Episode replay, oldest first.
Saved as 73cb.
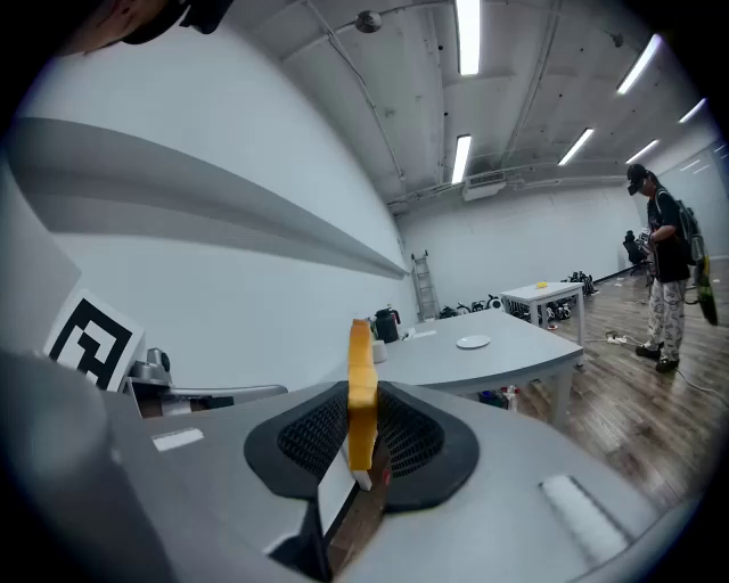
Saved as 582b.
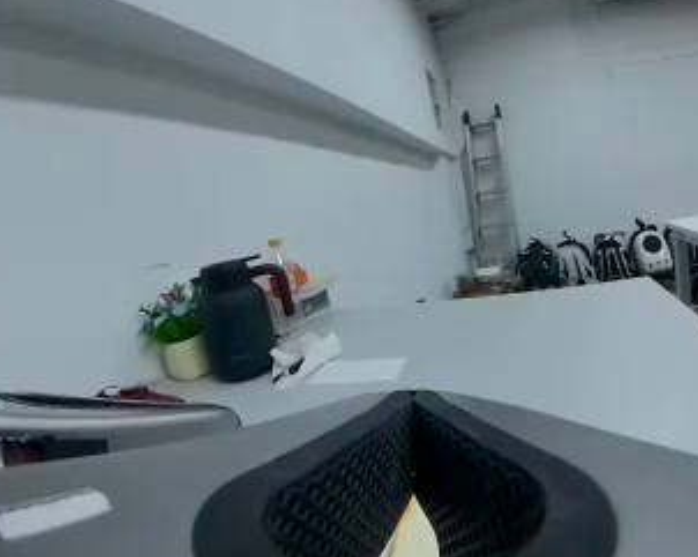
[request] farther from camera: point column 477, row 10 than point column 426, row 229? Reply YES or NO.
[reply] YES
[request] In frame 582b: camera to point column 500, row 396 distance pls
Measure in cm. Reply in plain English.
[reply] About 40.3 centimetres from the camera.
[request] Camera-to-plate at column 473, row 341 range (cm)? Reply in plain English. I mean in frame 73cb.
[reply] About 66.3 centimetres from the camera.
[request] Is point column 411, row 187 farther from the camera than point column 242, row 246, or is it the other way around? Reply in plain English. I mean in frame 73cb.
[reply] Point column 411, row 187, by depth.
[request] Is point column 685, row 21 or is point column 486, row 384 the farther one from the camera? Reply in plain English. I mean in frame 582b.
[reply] It would be point column 685, row 21.
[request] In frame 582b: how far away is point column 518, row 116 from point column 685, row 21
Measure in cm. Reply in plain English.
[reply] approx 197.5 centimetres
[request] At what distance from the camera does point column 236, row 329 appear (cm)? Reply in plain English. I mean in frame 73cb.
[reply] Maybe 42.4 centimetres.
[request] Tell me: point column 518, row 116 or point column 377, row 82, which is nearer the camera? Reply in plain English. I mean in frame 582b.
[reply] point column 377, row 82
